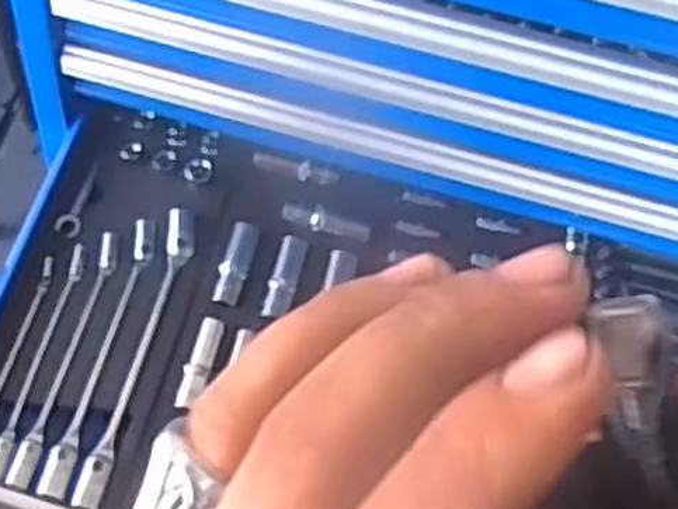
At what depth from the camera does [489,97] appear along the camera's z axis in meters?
0.819

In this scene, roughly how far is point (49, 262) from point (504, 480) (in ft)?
2.506

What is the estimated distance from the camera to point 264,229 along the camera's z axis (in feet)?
2.957

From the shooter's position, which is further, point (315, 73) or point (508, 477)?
point (315, 73)

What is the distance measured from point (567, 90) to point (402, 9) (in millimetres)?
146

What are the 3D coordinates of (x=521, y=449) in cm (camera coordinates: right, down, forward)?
(2.4, 2.5, 14.2)

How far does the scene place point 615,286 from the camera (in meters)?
0.928

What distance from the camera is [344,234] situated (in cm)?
90.6

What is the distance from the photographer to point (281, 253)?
896 mm

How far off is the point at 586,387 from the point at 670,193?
73.8 centimetres

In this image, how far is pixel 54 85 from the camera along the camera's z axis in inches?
33.15

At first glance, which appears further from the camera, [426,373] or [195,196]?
[195,196]

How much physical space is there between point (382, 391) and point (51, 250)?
2.453ft

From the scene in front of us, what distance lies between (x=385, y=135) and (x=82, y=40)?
0.273 m

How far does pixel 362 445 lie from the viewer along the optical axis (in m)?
0.155

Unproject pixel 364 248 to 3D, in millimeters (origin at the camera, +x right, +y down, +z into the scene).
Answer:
(21, -7, 906)

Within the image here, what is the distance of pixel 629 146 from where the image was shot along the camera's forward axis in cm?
81.6

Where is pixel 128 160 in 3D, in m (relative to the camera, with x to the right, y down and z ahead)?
(-0.192, -0.084, 0.911)

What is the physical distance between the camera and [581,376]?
145 mm

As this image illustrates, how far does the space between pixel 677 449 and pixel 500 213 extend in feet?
2.529
